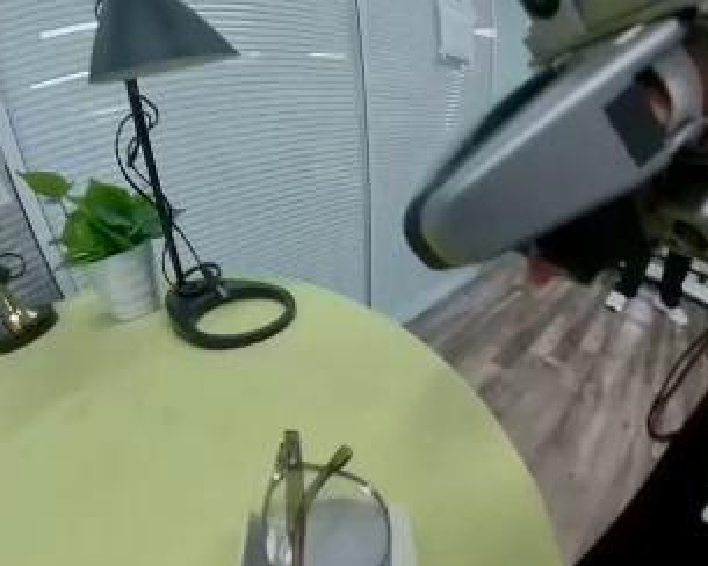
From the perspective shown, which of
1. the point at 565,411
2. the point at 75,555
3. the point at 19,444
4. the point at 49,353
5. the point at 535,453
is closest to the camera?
the point at 75,555

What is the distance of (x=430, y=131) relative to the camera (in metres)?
1.57

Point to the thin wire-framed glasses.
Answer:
(312, 502)

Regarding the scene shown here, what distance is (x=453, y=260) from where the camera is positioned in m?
0.10

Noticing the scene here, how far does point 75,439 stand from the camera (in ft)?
0.76

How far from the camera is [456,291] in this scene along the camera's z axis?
2.31 meters

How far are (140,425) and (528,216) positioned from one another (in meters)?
0.31

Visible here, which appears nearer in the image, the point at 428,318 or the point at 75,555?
the point at 75,555

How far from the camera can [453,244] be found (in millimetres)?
100

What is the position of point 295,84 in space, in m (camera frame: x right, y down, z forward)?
(-0.151, -0.603, 1.052)

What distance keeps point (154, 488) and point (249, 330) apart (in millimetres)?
224

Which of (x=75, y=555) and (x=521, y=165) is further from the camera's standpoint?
(x=75, y=555)

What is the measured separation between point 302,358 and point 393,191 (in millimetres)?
1253

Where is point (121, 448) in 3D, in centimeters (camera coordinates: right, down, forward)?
(-19.2, 12.8, 22.5)

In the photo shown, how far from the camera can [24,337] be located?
0.41 meters

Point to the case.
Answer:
(354, 553)

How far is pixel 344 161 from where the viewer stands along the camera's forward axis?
1263mm

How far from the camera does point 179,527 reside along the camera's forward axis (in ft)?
0.54

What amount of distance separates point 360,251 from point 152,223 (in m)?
1.04
